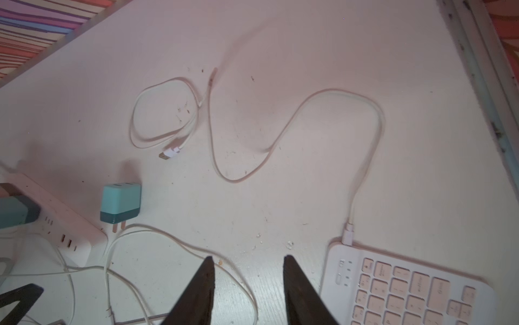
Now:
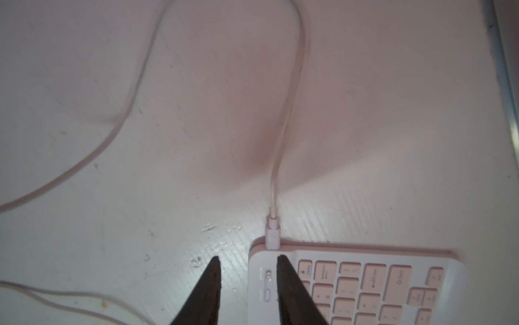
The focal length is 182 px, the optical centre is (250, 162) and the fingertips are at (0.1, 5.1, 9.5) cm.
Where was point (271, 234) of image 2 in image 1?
[348, 234]
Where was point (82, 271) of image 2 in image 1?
[214, 235]
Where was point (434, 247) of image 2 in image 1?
[468, 272]
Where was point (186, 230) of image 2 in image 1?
[289, 222]
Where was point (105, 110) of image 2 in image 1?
[260, 144]
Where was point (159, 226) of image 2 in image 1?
[272, 215]
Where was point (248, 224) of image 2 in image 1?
[331, 226]
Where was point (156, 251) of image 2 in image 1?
[265, 232]
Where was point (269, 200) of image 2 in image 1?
[347, 212]
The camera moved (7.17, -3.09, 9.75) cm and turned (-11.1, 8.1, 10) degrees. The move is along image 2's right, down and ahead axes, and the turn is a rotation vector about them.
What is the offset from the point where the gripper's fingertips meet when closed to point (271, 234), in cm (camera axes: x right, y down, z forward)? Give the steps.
Match in image 1: (348, 234)
Lens distortion: small
Without the rotation = (348, 234) rotated by (11.1, -8.1, -10) degrees = (320, 179)
Parallax in y = 179 - 234 = -55 px
Pixels from centre = 179 - 162 = 17 px
Depth = (focal length * move down - pixels from centre * move ahead) / parallax = (182 * (-3.09) - 17 * 9.75) / (-55) = (-562.38 - 165.75) / (-55) = -728.13 / (-55) = 13.2 cm
Right of the camera ≈ 1.5 cm
Down from the camera ≈ 4.9 cm
From the fingertips = (right, down, depth) - fingertips = (1.5, 4.9, 13.2) - (0.1, 5.1, 9.5) = (1.4, -0.2, 3.7) cm
Between the fingers? no
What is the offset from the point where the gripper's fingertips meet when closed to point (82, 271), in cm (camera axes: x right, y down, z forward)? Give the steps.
Match in image 1: (214, 235)
Lens distortion: small
Without the rotation = (214, 235) rotated by (11.1, -8.1, -10) degrees = (200, 205)
Parallax in x = 200 - 82 = 118 px
Pixels from centre = 200 - 250 = -50 px
Depth = (focal length * move right - pixels from centre * move ahead) / parallax = (182 * 7.17 - (-50) * 9.75) / 118 = (1304.94 - (-487.5)) / 118 = 1792.44 / 118 = 15.2 cm
Right of the camera ≈ -14.2 cm
Down from the camera ≈ 8.5 cm
From the fingertips = (right, down, depth) - fingertips = (-14.2, 8.5, 15.2) - (0.1, 5.1, 9.5) = (-14.3, 3.4, 5.7) cm
Between the fingers? no
